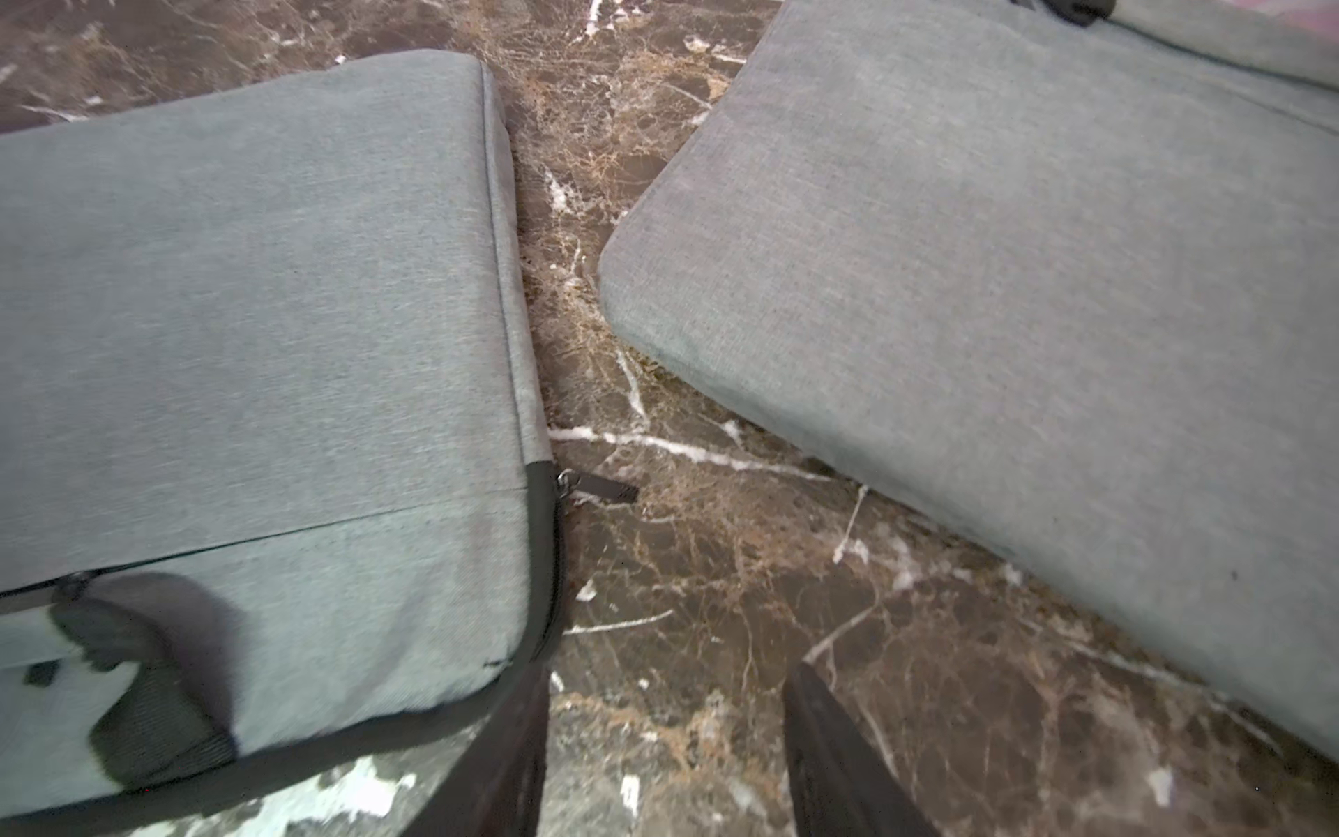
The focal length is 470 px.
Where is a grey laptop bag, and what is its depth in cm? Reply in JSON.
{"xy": [281, 545], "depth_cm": 17.1}
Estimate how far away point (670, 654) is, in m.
0.186
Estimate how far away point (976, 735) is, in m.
0.174
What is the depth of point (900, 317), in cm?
18.4
